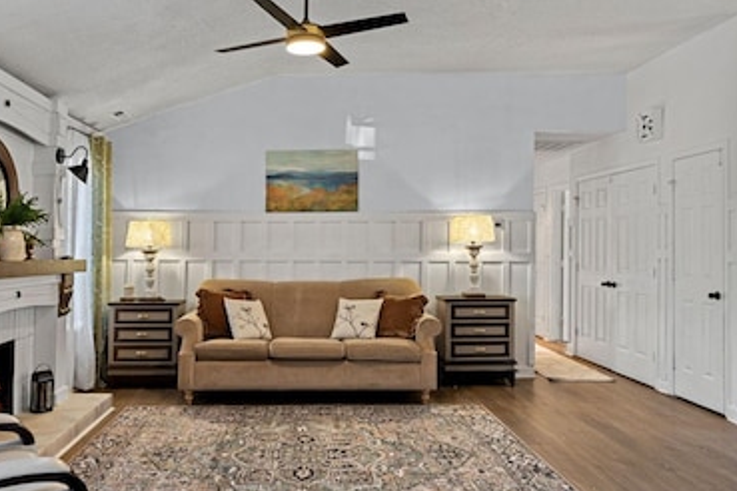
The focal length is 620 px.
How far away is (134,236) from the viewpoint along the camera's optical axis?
5.64 metres

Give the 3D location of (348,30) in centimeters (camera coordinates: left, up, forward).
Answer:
(12, 119, 351)

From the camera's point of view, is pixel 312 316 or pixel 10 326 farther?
pixel 312 316

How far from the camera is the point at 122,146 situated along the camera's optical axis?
6.10 meters

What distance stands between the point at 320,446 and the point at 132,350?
2388 mm

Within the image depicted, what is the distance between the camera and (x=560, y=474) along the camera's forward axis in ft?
11.3

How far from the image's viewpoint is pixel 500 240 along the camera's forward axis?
248 inches

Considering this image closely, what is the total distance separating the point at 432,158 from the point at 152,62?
2.87 meters

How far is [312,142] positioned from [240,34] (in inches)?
68.0

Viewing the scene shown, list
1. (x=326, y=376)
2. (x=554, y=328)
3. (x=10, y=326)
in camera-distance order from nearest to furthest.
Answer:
(x=10, y=326) < (x=326, y=376) < (x=554, y=328)

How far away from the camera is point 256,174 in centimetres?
616

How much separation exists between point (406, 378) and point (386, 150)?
237cm

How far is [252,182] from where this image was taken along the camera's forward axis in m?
6.15

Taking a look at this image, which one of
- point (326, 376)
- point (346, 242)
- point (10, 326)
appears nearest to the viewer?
point (10, 326)

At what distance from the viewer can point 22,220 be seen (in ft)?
12.2

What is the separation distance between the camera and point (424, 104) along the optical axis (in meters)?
6.35

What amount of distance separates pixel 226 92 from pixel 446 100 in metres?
2.20

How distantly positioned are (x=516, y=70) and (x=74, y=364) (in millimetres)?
4965

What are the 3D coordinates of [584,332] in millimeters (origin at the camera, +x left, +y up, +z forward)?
(-2456, -1007, 7303)

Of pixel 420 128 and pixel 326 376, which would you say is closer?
pixel 326 376

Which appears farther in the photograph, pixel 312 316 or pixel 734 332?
pixel 312 316

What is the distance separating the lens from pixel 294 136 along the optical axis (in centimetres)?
622

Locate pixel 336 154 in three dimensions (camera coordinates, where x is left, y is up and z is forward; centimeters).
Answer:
(33, 90, 625)
